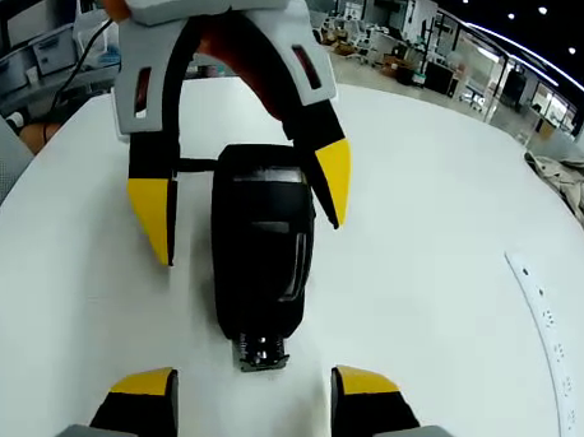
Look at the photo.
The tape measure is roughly 43 millimeters across.
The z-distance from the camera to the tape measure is 106 millimeters.
